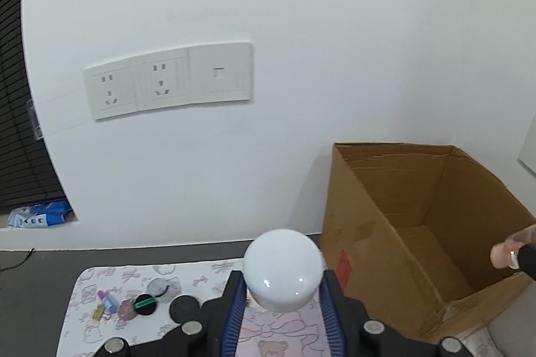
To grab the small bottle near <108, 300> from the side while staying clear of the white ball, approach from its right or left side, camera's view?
left
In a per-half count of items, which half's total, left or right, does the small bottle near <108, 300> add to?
left
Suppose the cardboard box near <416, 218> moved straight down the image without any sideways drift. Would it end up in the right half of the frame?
yes
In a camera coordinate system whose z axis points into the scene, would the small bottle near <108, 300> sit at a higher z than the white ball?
yes
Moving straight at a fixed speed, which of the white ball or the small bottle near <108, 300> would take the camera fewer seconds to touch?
the white ball
